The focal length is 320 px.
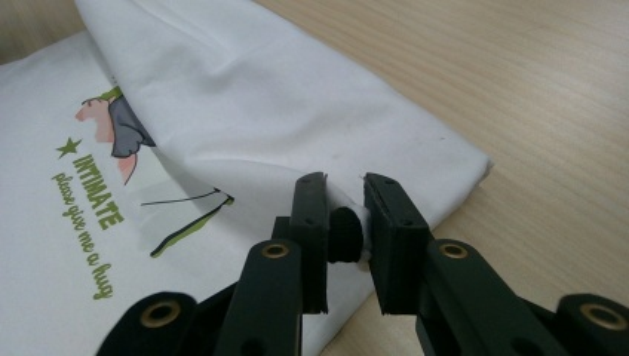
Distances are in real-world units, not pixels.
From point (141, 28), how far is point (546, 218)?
25.0 cm

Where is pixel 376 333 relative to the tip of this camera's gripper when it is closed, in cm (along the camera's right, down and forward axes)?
(1.6, 5.6, 1.7)

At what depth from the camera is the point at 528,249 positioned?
0.457 feet

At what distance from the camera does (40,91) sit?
24.8 cm

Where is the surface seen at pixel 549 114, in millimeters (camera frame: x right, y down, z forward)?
(131, -35, 178)

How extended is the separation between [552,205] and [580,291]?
39mm

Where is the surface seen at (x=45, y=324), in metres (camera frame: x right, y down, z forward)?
(-0.123, 0.067, 0.146)

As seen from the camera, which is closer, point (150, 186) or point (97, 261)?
point (97, 261)

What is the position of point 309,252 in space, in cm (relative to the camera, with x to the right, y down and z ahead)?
(-0.1, 1.8, 7.6)

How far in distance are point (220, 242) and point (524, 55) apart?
0.218m

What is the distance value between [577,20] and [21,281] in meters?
0.367

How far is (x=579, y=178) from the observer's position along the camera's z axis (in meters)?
0.155

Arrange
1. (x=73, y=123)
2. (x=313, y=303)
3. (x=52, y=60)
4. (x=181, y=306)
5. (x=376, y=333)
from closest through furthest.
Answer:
(x=181, y=306)
(x=313, y=303)
(x=376, y=333)
(x=73, y=123)
(x=52, y=60)

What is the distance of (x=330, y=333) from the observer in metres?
0.128

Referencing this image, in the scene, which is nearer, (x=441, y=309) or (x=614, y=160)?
(x=441, y=309)

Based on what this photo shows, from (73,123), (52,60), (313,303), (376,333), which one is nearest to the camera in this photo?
(313,303)

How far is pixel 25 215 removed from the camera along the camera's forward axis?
182 millimetres

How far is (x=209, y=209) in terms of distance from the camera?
0.169 metres

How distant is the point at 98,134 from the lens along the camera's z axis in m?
0.212

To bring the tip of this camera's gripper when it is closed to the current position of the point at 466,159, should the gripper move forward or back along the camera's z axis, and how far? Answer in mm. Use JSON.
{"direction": "forward", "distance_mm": 44}

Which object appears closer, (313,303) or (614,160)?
(313,303)

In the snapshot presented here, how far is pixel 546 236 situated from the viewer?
142mm

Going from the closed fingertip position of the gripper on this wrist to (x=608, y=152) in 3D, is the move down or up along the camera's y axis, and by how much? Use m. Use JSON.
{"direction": "up", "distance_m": 0.020}

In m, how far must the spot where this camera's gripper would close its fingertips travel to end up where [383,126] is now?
0.074

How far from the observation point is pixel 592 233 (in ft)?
0.459

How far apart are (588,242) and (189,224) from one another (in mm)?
184
